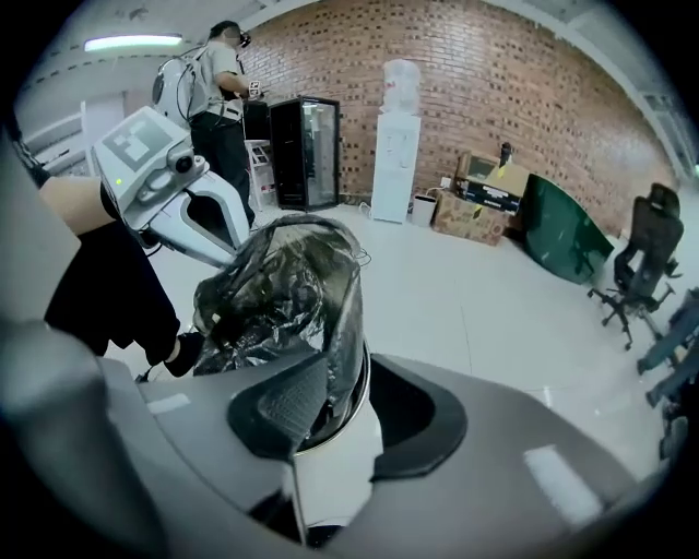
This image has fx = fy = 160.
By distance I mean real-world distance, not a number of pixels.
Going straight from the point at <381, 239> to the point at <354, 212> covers 23.5in.
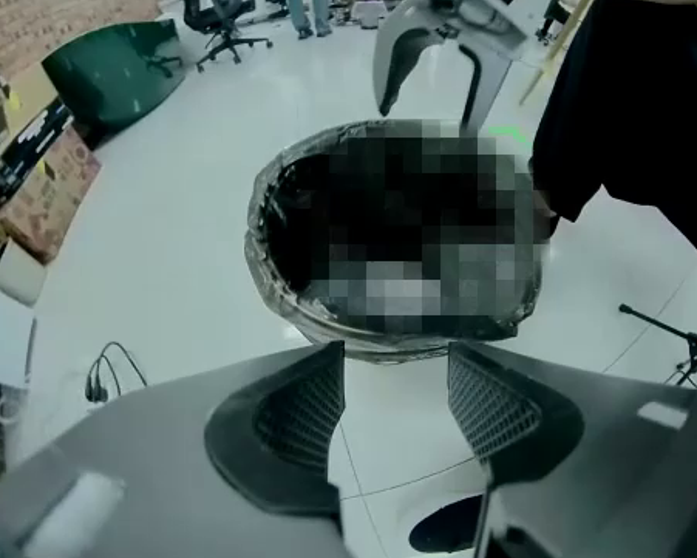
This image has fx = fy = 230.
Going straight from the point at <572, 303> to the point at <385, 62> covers 23.8in.
